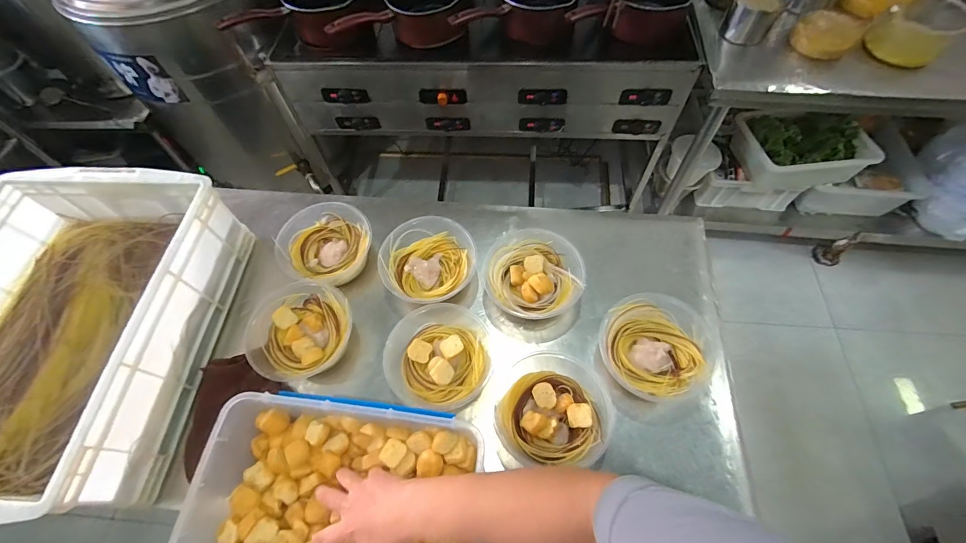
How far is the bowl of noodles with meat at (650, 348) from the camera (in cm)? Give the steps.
Opposite edges: (599, 349), (714, 349)
Actual size ≈ 18.1 cm
Apparent size = 714 − 599 = 115 px
Focal length ≈ 410 px
Depth = focal length × actual size ÷ apparent size = 410 × 18.1 ÷ 115 = 64.5 cm
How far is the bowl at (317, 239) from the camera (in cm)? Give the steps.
Opposite edges: (274, 243), (371, 243)
Actual size ≈ 18.0 cm
Apparent size = 371 − 274 = 97 px
Depth = focal length × actual size ÷ apparent size = 410 × 18.0 ÷ 97 = 76.1 cm
